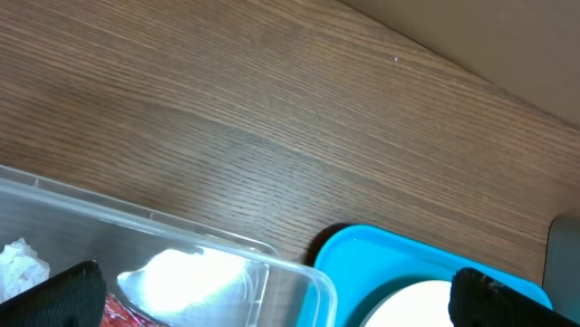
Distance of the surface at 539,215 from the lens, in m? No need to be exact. Approx. 0.44 meters
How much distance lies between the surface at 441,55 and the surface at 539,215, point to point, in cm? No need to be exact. Approx. 23 centimeters
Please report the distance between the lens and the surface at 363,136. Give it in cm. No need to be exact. Approx. 37 centimeters
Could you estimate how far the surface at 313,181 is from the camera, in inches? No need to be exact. Approx. 14 inches
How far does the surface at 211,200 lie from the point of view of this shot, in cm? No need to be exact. Approx. 31 centimeters
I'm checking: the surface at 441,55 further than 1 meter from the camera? No
